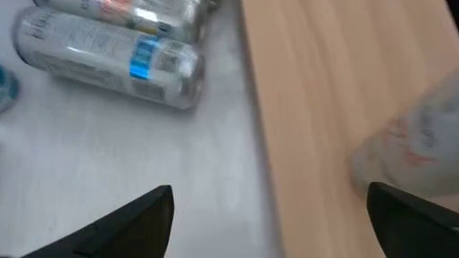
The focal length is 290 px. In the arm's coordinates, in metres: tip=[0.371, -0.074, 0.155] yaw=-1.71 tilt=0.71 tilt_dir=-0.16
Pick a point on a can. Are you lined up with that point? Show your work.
Can: at (451, 149)
Going straight down, the gripper lands at: (253, 234)
Error right in the picture: about 0.080 m
Error up in the picture: about 0.024 m
Picture right, in the arm's axes = (cos(yaw), sin(yaw)) = (cos(-1.71), sin(-1.71)) = (-0.139, -0.990)
Picture up, in the arm's axes = (-sin(yaw), cos(yaw)) = (0.990, -0.139)
Move = error right * picture right + error up * picture up = 0.080 * (-0.139, -0.990) + 0.024 * (0.990, -0.139) = (0.013, -0.083) m
New position = tip + move = (0.371, -0.074) + (0.013, -0.083) = (0.384, -0.157) m
Length of the move = sqrt(0.013^2 + (-0.083)^2) = 0.084 m
Lined up (within 0.02 m)? 0.084 >= 0.02, so no
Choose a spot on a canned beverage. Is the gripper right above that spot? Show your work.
Canned beverage: at (141, 64)
Going straight down, the gripper lands at: (253, 234)
Error right in the picture: about -0.093 m
Error up in the picture: about 0.129 m
Picture right, in the arm's axes = (cos(yaw), sin(yaw)) = (cos(-1.71), sin(-1.71)) = (-0.139, -0.990)
Picture up, in the arm's axes = (-sin(yaw), cos(yaw)) = (0.990, -0.139)
Move = error right * picture right + error up * picture up = -0.093 * (-0.139, -0.990) + 0.129 * (0.990, -0.139) = (0.141, 0.074) m
New position = tip + move = (0.371, -0.074) + (0.141, 0.074) = (0.512, 0.000) m
Length of the move = sqrt(0.141^2 + 0.074^2) = 0.159 m
Lined up (within 0.02 m)? 0.159 >= 0.02, so no
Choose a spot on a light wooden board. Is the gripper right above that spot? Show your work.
Light wooden board: at (352, 50)
Going straight down, the gripper lands at: (253, 234)
Error right in the picture: about 0.088 m
Error up in the picture: about 0.155 m
Picture right, in the arm's axes = (cos(yaw), sin(yaw)) = (cos(-1.71), sin(-1.71)) = (-0.139, -0.990)
Picture up, in the arm's axes = (-sin(yaw), cos(yaw)) = (0.990, -0.139)
Move = error right * picture right + error up * picture up = 0.088 * (-0.139, -0.990) + 0.155 * (0.990, -0.139) = (0.141, -0.109) m
New position = tip + move = (0.371, -0.074) + (0.141, -0.109) = (0.512, -0.183) m
Length of the move = sqrt(0.141^2 + (-0.109)^2) = 0.178 m
Lined up (within 0.02 m)? 0.178 >= 0.02, so no
